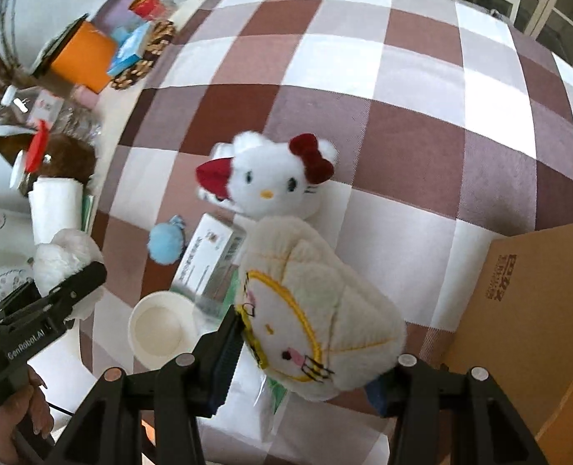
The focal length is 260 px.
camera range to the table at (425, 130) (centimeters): 21.7
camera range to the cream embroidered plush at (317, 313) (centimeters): 7.7
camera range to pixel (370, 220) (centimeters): 21.8
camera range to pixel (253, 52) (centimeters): 23.8
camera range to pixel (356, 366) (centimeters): 7.4
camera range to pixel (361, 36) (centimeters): 22.5
